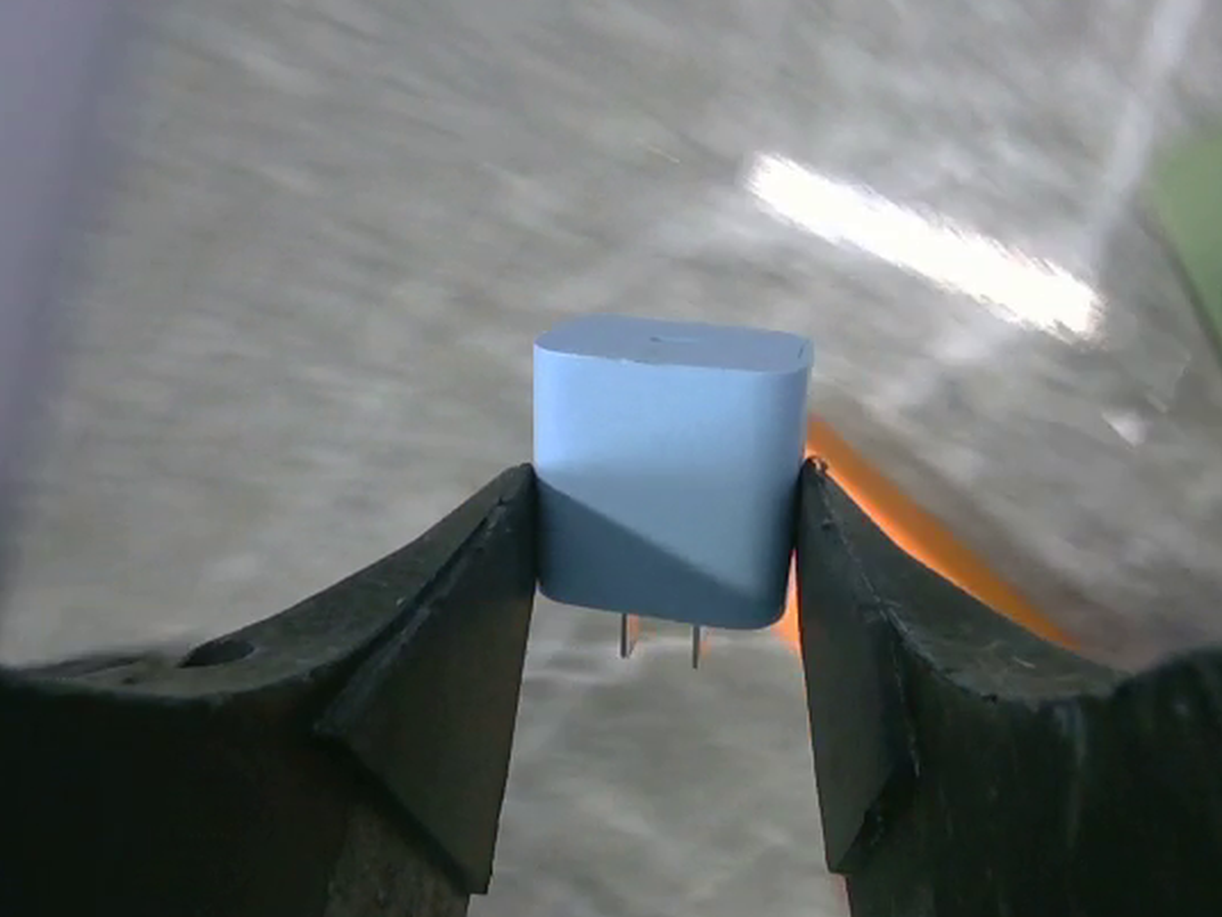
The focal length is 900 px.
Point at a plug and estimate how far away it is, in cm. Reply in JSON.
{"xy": [666, 420], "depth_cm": 13.0}
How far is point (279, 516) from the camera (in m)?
0.397
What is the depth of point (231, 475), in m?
0.412
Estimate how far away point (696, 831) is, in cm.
30.3
